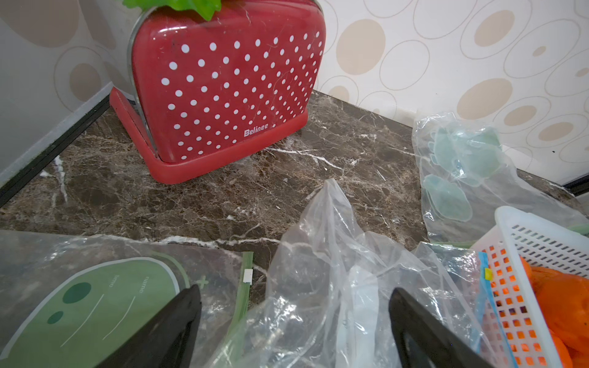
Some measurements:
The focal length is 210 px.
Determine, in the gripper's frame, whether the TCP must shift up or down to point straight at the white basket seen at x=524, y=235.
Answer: down
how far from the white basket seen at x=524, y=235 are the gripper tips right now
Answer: 35.6 cm
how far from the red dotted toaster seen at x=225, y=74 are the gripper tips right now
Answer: 20.2 cm
